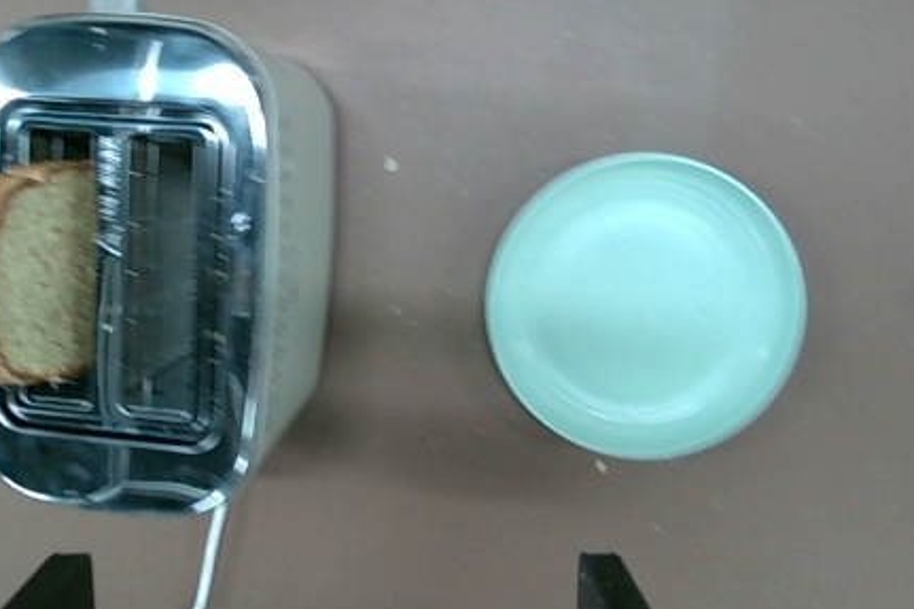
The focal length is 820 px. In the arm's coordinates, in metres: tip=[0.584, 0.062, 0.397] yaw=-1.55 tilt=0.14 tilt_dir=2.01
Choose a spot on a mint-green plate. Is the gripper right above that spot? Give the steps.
Mint-green plate: pixel (645, 281)
Spot straight below the gripper: (454, 262)
Error right in the image ≈ 0.128 m
Error up in the image ≈ -0.013 m
Image right, in the arm's axes = (cos(yaw), sin(yaw)) = (cos(-1.55), sin(-1.55)) = (0.021, -1.000)
Image up, in the arm's axes = (-sin(yaw), cos(yaw)) = (1.000, 0.021)
Move = error right × image right + error up × image up = 0.128 × (0.021, -1.000) + (-0.013) × (1.000, 0.021) = (-0.010, -0.128) m
Goal = tip + move = (0.584, 0.062) + (-0.010, -0.128) = (0.574, -0.066) m
Distance to move = √((-0.010)² + (-0.128)²) = 0.128 m
Lined up (within 0.02 m)? 0.128 ≥ 0.02, so no
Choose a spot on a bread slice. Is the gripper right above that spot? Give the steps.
Bread slice: pixel (28, 217)
Spot straight below the gripper: (454, 262)
Error right in the image ≈ -0.185 m
Error up in the image ≈ 0.053 m
Image right, in the arm's axes = (cos(yaw), sin(yaw)) = (cos(-1.55), sin(-1.55)) = (0.021, -1.000)
Image up, in the arm's axes = (-sin(yaw), cos(yaw)) = (1.000, 0.021)
Move = error right × image right + error up × image up = -0.185 × (0.021, -1.000) + 0.053 × (1.000, 0.021) = (0.049, 0.186) m
Goal = tip + move = (0.584, 0.062) + (0.049, 0.186) = (0.633, 0.248) m
Distance to move = √(0.049² + 0.186²) = 0.192 m
Lined up (within 0.02 m)? 0.192 ≥ 0.02, so no
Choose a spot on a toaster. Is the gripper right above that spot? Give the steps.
Toaster: pixel (202, 132)
Spot straight below the gripper: (454, 262)
Error right in the image ≈ -0.107 m
Error up in the image ≈ 0.090 m
Image right, in the arm's axes = (cos(yaw), sin(yaw)) = (cos(-1.55), sin(-1.55)) = (0.021, -1.000)
Image up, in the arm's axes = (-sin(yaw), cos(yaw)) = (1.000, 0.021)
Move = error right × image right + error up × image up = -0.107 × (0.021, -1.000) + 0.090 × (1.000, 0.021) = (0.088, 0.109) m
Goal = tip + move = (0.584, 0.062) + (0.088, 0.109) = (0.672, 0.171) m
Distance to move = √(0.088² + 0.109²) = 0.140 m
Lined up (within 0.02 m)? 0.140 ≥ 0.02, so no
